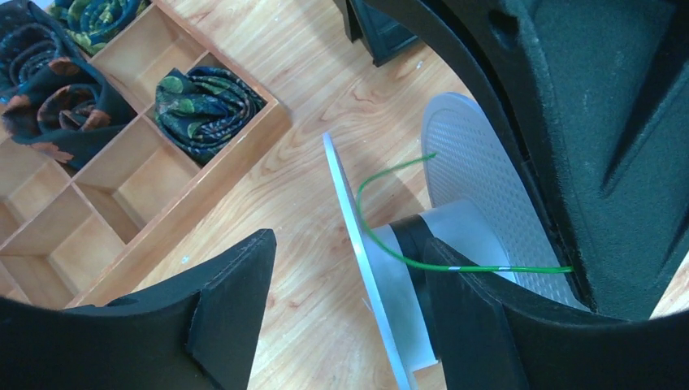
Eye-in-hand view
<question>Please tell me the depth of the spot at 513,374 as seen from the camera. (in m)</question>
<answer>0.068 m</answer>
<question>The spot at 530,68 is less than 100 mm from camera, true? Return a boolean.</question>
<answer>True</answer>
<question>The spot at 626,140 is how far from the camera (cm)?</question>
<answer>7.9 cm</answer>
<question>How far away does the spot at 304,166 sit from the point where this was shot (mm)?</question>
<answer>334 mm</answer>
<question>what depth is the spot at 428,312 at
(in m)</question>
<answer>0.157 m</answer>
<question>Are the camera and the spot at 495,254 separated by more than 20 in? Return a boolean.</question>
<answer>False</answer>
